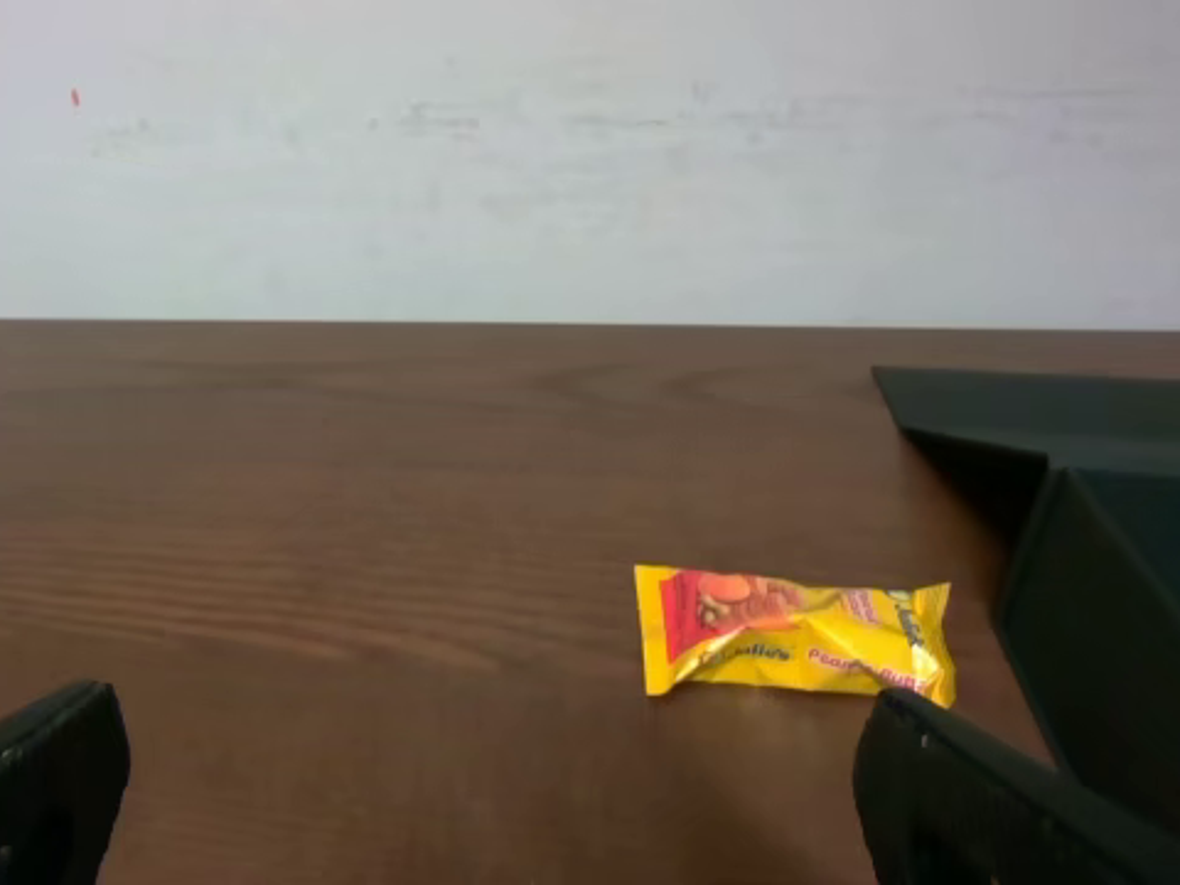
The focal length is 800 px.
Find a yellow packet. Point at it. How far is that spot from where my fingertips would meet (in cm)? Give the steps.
Where the fingertips would meet: at (475, 726), depth ~ 9.5 cm
Yellow packet: at (738, 628), depth ~ 30.3 cm
Forward = object depth - fingertip depth = 30.3 - 9.5 = 20.8 cm
Right of the fingertips ~ 9.8 cm
Down from the fingertips ~ 3.7 cm
Total distance = sqrt(forward**2 + right**2 + down**2) = sqrt(20.8**2 + 9.8**2 + 3.7**2) = 23.3 cm
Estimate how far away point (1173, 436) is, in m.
0.450
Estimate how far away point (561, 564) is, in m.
0.379
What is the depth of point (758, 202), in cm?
57.9
